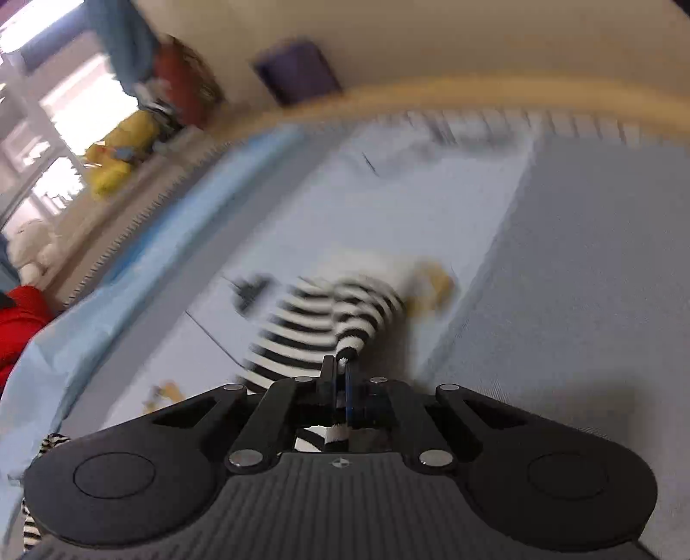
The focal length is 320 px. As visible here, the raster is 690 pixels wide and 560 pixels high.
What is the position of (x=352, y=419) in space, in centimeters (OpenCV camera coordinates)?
(0.3, 3.8, 9.0)

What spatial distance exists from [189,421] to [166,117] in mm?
1329

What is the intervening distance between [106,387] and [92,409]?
0.05m

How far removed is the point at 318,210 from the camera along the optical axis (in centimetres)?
37.9

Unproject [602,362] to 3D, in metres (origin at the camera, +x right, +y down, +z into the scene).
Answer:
(0.145, 0.041, 0.134)

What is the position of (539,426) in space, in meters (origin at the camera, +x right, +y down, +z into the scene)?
(0.046, 0.032, 0.061)

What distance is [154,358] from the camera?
0.35 m

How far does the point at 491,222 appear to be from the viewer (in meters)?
0.24

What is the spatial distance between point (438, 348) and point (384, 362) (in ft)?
0.12

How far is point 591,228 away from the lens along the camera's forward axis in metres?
0.18

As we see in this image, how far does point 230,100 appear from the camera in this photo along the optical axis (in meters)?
1.03

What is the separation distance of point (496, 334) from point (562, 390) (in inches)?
2.17

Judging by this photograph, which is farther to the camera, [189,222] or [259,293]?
[189,222]

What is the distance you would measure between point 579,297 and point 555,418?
0.260ft

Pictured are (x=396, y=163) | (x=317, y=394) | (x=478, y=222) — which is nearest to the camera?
(x=317, y=394)

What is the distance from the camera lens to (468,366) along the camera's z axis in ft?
0.58

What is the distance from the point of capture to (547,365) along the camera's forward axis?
0.499ft

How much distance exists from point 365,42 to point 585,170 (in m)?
0.81

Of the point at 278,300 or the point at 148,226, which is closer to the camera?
the point at 278,300

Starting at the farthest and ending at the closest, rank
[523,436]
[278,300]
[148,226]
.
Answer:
[148,226], [278,300], [523,436]

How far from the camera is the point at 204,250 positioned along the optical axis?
0.48m

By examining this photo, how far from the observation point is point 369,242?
11.61 inches

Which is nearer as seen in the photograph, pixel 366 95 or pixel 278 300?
pixel 278 300
